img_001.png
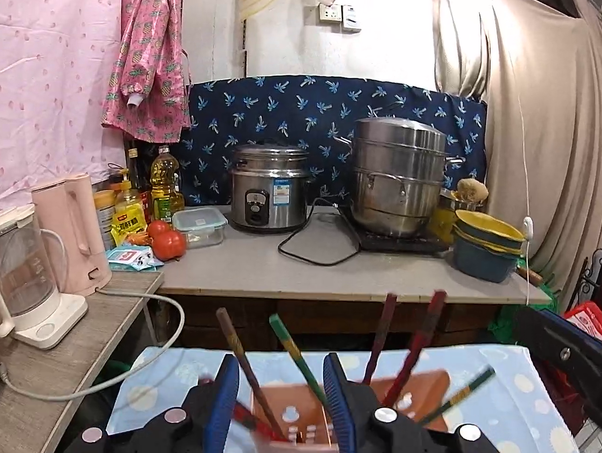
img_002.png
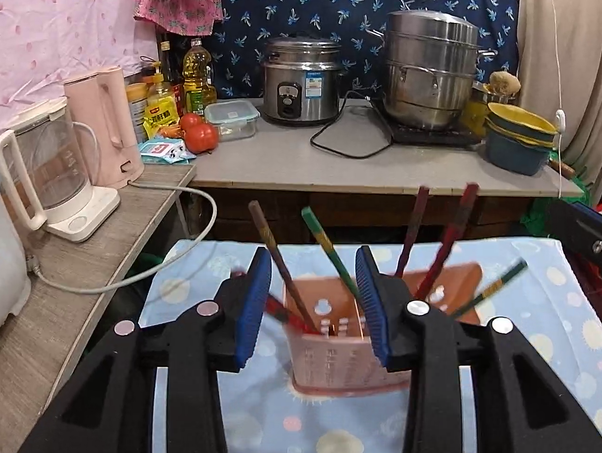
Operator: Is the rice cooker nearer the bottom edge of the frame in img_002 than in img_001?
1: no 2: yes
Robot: 1
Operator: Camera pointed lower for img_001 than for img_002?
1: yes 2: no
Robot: 2
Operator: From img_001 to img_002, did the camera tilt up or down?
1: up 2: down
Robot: 2
